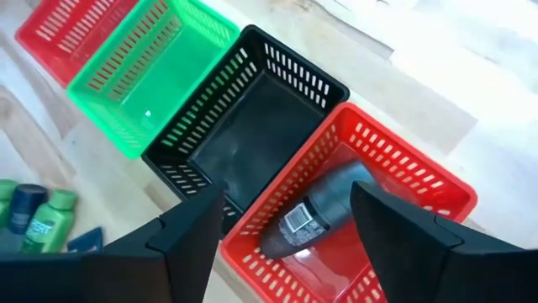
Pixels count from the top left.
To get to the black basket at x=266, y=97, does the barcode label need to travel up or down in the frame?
up
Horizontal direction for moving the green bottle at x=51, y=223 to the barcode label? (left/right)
right
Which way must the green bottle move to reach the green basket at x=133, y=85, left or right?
right
